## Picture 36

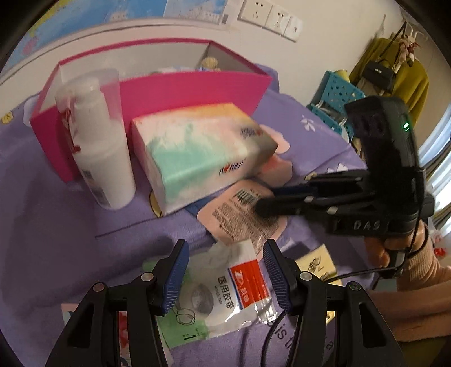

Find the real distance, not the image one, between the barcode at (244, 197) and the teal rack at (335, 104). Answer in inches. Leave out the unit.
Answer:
32.1
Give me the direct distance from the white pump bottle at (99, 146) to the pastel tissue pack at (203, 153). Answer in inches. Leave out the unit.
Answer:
3.0
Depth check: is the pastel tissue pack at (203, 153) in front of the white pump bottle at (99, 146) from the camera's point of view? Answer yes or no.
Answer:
no
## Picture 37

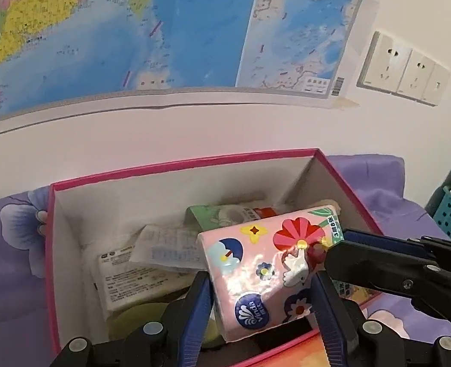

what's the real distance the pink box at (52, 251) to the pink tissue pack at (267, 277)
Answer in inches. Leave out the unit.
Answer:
6.3
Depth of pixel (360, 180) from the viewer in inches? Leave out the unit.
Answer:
16.3
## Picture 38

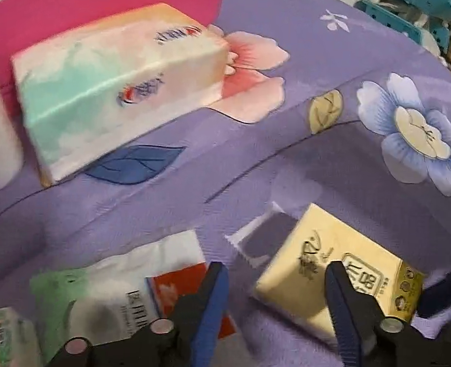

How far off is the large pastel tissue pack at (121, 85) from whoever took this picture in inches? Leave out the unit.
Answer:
5.8
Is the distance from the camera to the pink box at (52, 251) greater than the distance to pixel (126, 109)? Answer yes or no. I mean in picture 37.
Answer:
no
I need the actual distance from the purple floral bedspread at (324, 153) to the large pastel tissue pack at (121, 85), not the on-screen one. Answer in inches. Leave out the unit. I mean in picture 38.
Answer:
5.6
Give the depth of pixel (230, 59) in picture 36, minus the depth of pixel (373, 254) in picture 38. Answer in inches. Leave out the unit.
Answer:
3.8
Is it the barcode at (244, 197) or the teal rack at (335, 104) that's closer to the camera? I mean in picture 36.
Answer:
barcode
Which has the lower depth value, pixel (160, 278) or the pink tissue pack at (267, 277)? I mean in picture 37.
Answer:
pink tissue pack at (267, 277)
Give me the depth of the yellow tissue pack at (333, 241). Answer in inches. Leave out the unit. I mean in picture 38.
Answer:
5.3
